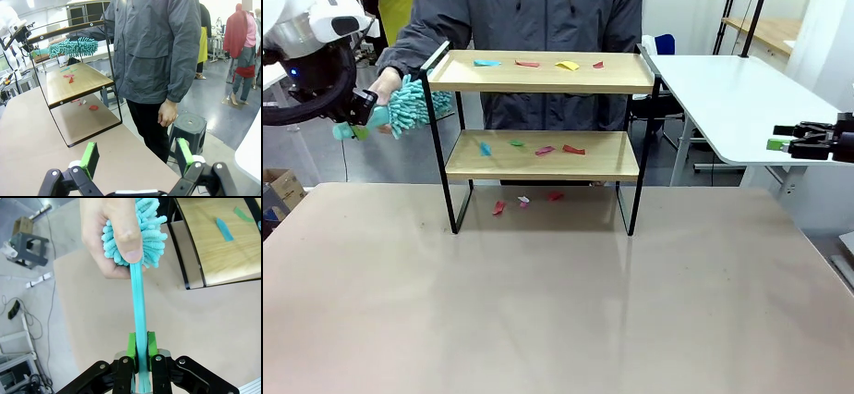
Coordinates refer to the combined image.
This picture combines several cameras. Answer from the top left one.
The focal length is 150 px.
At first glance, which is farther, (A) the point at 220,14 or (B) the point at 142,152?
(A) the point at 220,14

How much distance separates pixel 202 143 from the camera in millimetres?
1207

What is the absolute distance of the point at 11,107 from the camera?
0.922 metres

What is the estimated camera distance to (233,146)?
121.0cm

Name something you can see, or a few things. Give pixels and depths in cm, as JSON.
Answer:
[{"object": "shelf", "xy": [77, 79], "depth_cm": 52.8}, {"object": "stool", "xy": [188, 124], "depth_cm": 110.8}]

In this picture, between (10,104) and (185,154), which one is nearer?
(185,154)

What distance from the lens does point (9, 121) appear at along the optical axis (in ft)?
2.334

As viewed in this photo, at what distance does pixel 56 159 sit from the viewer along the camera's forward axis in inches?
16.27

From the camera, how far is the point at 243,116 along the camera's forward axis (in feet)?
5.029

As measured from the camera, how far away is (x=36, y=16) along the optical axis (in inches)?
174.89

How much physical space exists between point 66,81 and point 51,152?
0.863 ft

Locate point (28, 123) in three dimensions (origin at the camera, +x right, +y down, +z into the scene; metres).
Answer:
(-0.522, 0.108, 0.655)

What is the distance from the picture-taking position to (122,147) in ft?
1.397

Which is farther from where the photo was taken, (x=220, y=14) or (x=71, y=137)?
(x=220, y=14)

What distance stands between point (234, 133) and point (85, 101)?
5.247 ft

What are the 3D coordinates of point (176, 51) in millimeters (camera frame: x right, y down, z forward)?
(171, -181, 487)

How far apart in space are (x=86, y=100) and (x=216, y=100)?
1993 mm

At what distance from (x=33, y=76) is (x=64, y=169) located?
7.537 ft
